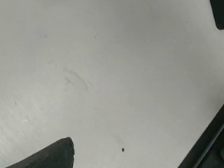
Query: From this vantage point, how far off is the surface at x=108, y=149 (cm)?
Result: 45.2cm
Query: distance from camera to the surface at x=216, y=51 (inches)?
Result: 24.6in
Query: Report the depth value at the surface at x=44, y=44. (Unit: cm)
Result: 43.9cm
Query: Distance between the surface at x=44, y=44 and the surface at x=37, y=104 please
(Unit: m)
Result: 0.084m
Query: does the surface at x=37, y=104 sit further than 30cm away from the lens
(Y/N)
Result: Y
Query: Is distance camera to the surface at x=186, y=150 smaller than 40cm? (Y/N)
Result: N
